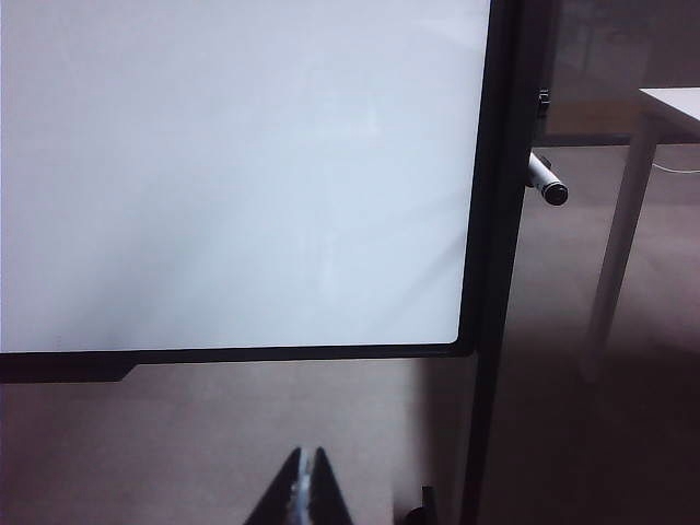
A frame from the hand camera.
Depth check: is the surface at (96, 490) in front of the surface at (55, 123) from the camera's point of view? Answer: no
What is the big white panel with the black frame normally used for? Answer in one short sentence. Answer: It is normally used for writing or displaying information.
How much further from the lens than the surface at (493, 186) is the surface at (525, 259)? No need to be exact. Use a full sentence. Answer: Seen from the camera, the surface at (525, 259) lies further off than the surface at (493, 186) by about 57 inches.
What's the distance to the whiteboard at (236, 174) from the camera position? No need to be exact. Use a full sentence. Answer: From where the picture was taken, the whiteboard at (236, 174) is about 15 inches away.
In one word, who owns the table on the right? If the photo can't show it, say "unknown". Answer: Unknown
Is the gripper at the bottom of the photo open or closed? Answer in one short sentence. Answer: The gripper looks closed or nearly closed.
